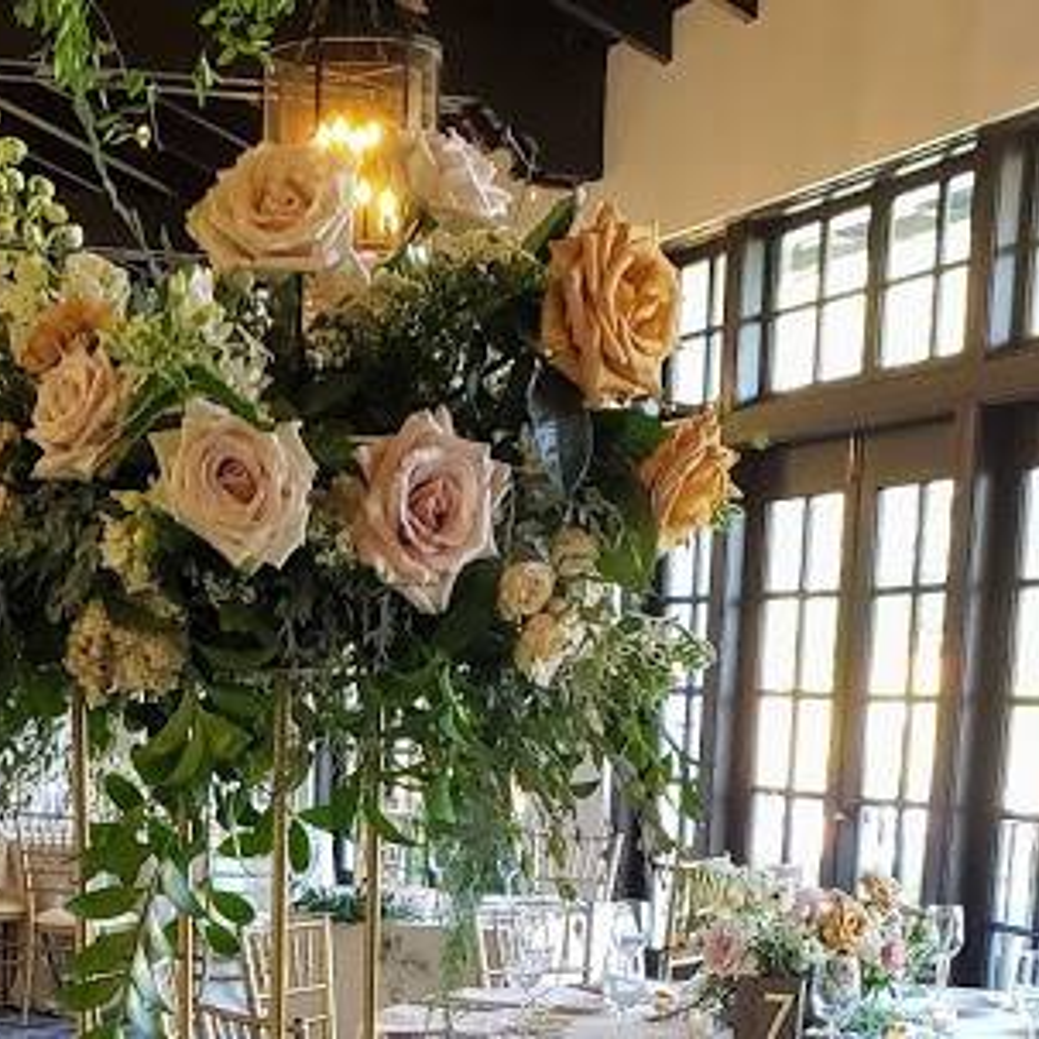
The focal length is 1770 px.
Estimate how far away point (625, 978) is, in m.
4.57
